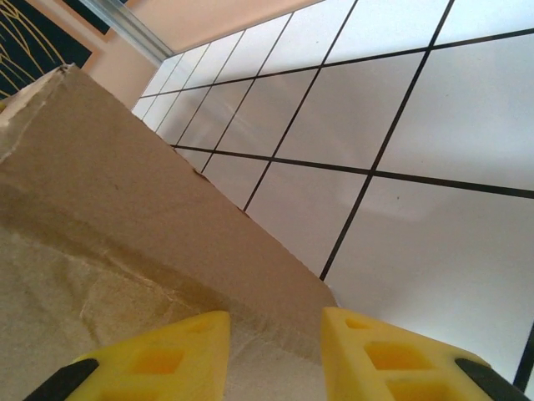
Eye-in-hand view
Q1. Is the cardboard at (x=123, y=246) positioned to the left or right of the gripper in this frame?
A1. left

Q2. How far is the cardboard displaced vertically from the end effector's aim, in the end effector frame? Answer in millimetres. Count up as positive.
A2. 30

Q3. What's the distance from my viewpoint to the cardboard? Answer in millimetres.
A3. 75

